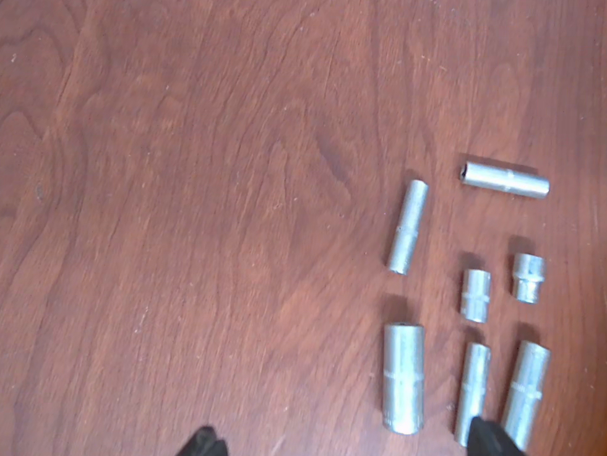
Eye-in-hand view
If you want to line up with the long socket at (477, 353), is it a left or a right move?
a: left
b: right
Answer: b
Are you pointing at the short socket at (527, 265) closely enough that the miss is under 42 millimeters?
a: Yes
b: No
Answer: b
Say whether the grey metal socket at (416, 193) is left of the gripper.
a: Yes
b: No
Answer: b
